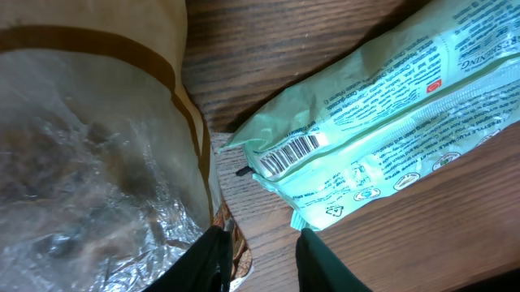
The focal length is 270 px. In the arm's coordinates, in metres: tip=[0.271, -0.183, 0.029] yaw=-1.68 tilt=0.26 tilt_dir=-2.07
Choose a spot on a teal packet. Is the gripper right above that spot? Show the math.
Teal packet: at (361, 129)
Where the gripper would land: (238, 173)
Offset right in the picture: about 0.046 m
Offset up in the picture: about 0.031 m
Picture right, in the arm's axes = (cos(yaw), sin(yaw)) = (cos(-1.68), sin(-1.68)) = (-0.109, -0.994)
Picture up, in the arm's axes = (-sin(yaw), cos(yaw)) = (0.994, -0.109)
Move = offset right * picture right + offset up * picture up = 0.046 * (-0.109, -0.994) + 0.031 * (0.994, -0.109) = (0.026, -0.049) m
Goal = tip + move = (0.271, -0.183) + (0.026, -0.049) = (0.297, -0.232) m
Length of the move = sqrt(0.026^2 + (-0.049)^2) = 0.055 m
Lined up (within 0.02 m)? 0.055 >= 0.02, so no
